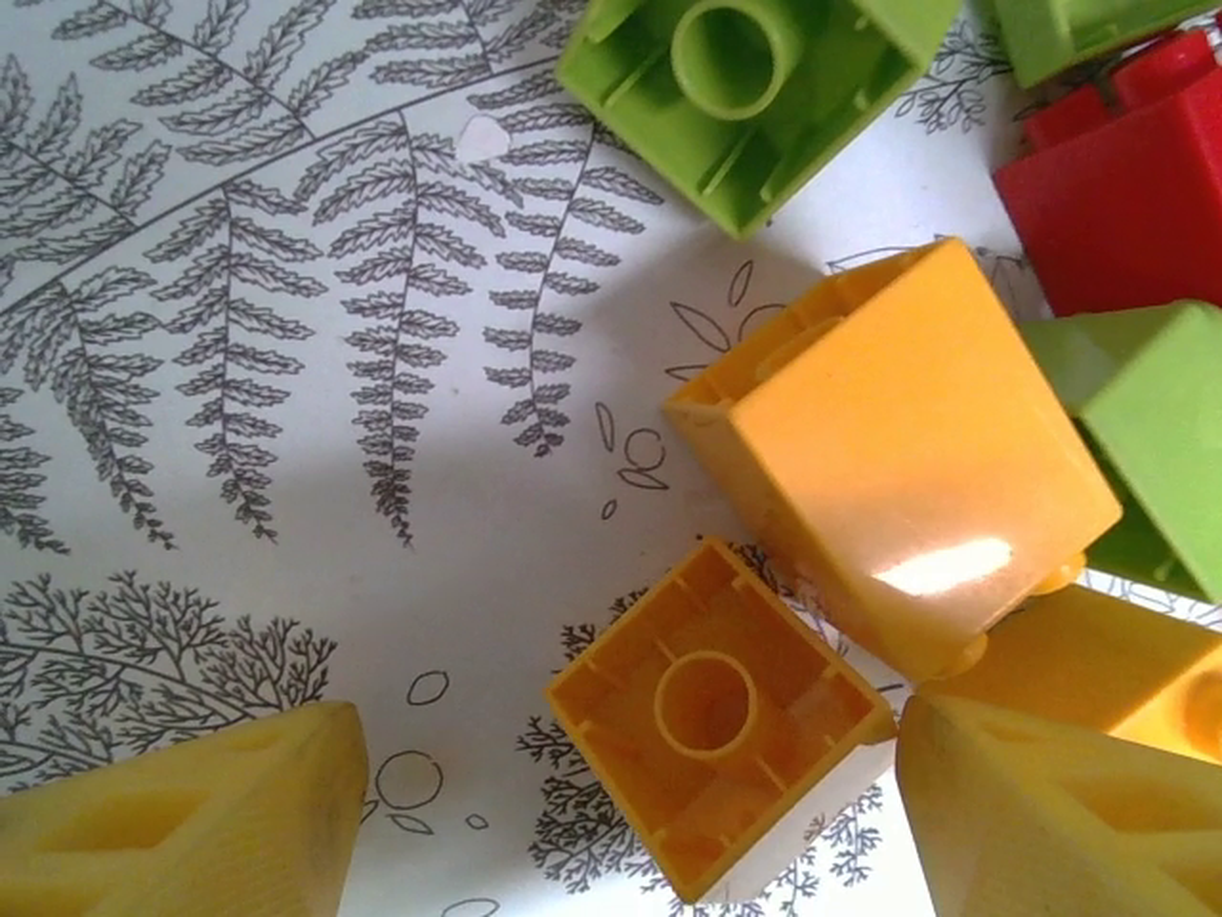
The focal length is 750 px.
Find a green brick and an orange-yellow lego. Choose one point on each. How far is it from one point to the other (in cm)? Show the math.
Green brick: pixel (1135, 373), depth ≈ 8.3 cm
Orange-yellow lego: pixel (888, 438), depth ≈ 7.8 cm
Offset in the image plane ≈ 3.1 cm
Depth offset = 8.3 - 7.8 = 0.5 cm
Total distance = √(offset in the image plane² + depth offset²) = √(3.1² + 0.5²) = 3.1 cm
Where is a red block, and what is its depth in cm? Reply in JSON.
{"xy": [1114, 199], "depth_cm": 9.4}
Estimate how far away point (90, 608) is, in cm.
9.6
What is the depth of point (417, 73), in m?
0.096
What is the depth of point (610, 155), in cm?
10.2
